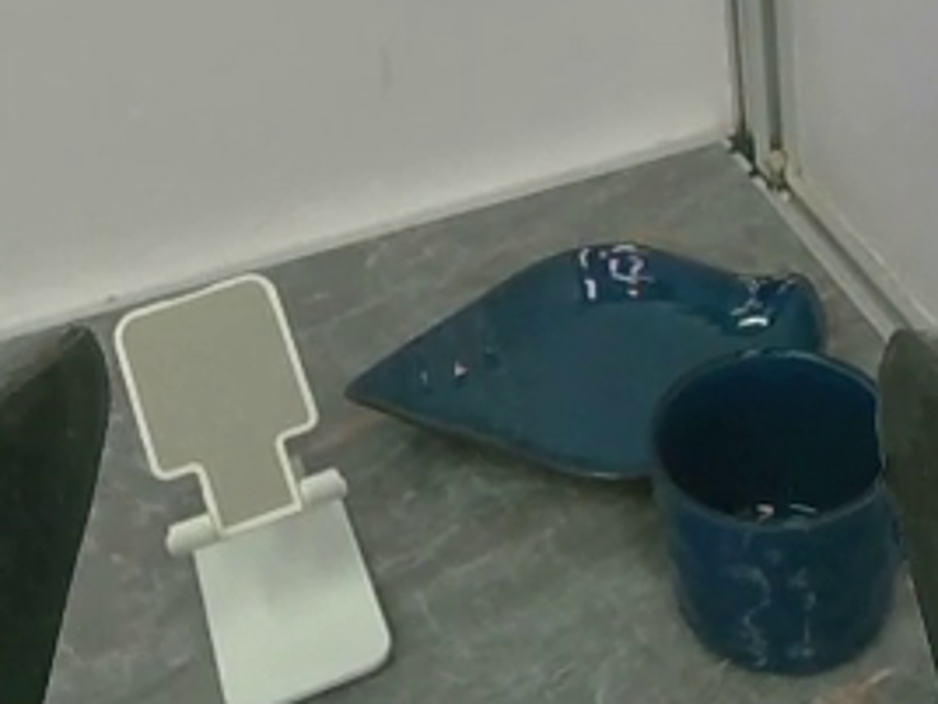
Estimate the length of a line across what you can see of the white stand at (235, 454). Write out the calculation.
Physical size ≈ 15.8 cm
Edges: (180, 299), (319, 692)
Apparent size = √((319 − 180)² + (692 − 299)²) = 417 px
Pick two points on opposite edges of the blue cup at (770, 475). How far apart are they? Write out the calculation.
Physical size ≈ 11.6 cm
Edges: (752, 351), (799, 673)
Apparent size = √((799 − 752)² + (673 − 351)²) = 325 px
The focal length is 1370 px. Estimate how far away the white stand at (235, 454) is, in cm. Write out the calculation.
Distance from the camera = focal length × physical size ÷ apparent size = 1370 × 15.8 ÷ 417 = 51.9 cm
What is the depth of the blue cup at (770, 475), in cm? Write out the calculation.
Distance from the camera = focal length × physical size ÷ apparent size = 1370 × 11.6 ÷ 325 = 48.9 cm
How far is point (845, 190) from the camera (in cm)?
76.4
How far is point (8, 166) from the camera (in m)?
0.742
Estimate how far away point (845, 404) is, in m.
0.505
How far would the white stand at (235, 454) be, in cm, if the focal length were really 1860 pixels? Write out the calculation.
Distance from the camera = focal length × physical size ÷ apparent size = 1860 × 15.8 ÷ 417 = 70.5 cm
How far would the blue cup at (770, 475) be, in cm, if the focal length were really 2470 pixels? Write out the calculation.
Distance from the camera = focal length × physical size ÷ apparent size = 2470 × 11.6 ÷ 325 = 88.2 cm
